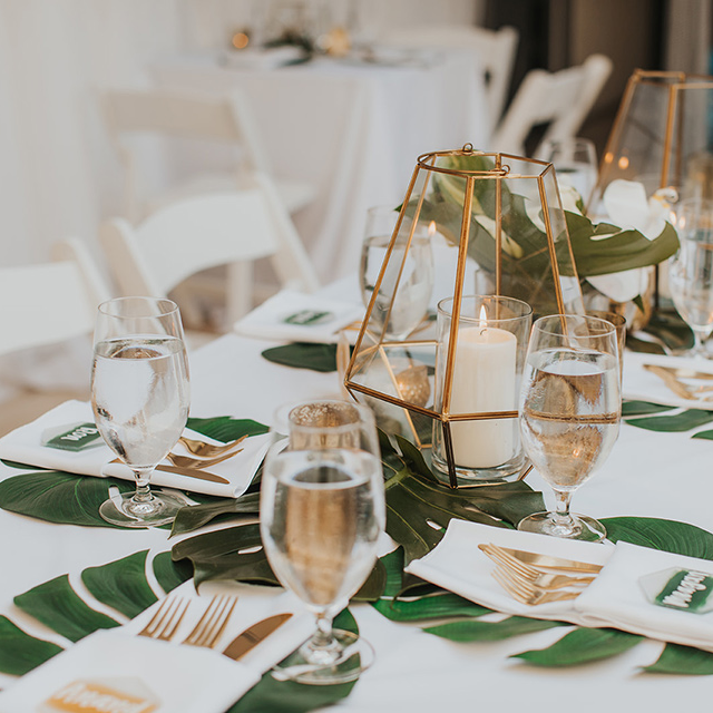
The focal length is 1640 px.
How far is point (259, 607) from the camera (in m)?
1.085
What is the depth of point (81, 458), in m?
1.284
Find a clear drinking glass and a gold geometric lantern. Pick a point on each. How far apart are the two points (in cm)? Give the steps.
Clear drinking glass: pixel (324, 529), depth ≈ 98.1 cm
Gold geometric lantern: pixel (475, 312), depth ≈ 126.7 cm
Difference across the image ≈ 16.9 cm
Depth difference = 126.7 − 98.1 = 28.6 cm
Straight-line distance = √(difference across the image² + depth difference²) = √(16.9² + 28.6²) = 33.2 cm
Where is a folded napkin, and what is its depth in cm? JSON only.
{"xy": [606, 589], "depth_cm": 108.6}
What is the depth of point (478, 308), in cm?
126.5
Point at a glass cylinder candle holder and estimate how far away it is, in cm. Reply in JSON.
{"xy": [479, 387], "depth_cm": 122.8}
